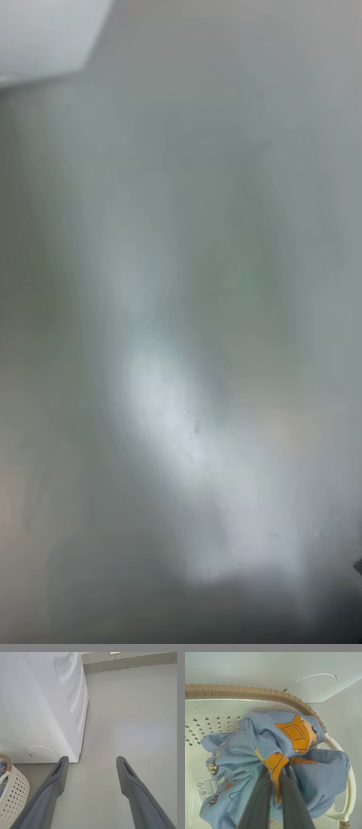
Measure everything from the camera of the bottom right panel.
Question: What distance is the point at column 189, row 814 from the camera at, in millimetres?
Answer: Roughly 196 millimetres.

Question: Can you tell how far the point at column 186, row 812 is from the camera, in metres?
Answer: Its depth is about 0.20 metres.

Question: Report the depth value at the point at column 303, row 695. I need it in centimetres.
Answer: Its depth is about 27 centimetres.

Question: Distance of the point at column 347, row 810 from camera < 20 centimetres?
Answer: yep

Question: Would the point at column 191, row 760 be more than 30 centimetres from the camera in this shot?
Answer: nope

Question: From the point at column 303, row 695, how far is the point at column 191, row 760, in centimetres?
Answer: My estimate is 25 centimetres.

